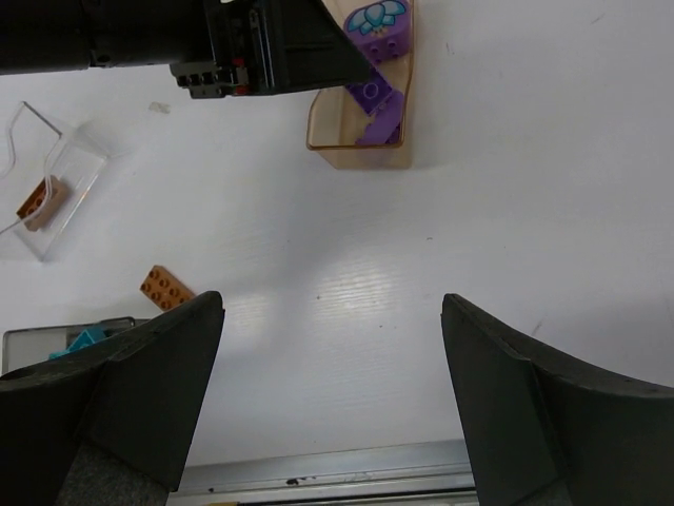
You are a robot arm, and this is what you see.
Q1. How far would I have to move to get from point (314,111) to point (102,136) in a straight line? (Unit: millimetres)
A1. roughly 299 millimetres

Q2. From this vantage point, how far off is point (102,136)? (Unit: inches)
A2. roughly 19.1 inches

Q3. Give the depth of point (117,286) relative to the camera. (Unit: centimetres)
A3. roughly 45.1 centimetres

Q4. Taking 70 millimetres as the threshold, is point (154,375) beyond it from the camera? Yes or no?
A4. yes

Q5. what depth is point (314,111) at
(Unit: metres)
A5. roughly 0.344 metres

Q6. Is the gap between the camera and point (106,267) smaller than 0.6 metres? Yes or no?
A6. yes

